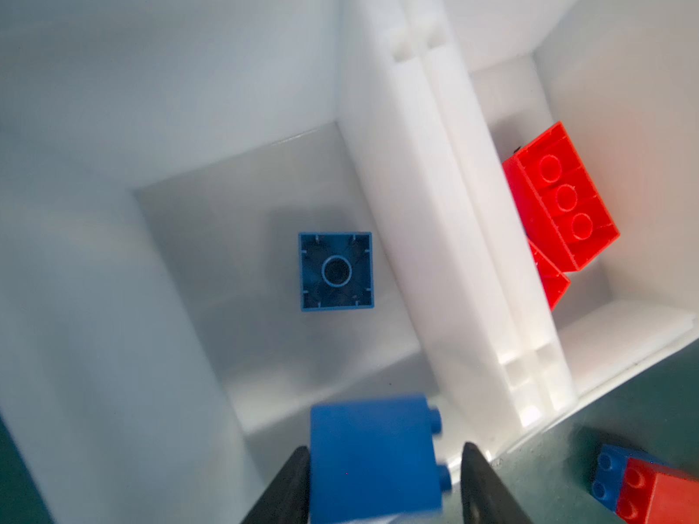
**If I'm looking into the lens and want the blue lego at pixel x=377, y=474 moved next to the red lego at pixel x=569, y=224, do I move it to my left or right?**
left

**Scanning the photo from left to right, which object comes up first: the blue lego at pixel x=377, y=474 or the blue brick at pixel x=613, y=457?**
the blue lego

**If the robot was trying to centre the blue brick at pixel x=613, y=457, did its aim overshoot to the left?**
yes

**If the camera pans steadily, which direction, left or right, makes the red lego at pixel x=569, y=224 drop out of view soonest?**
left

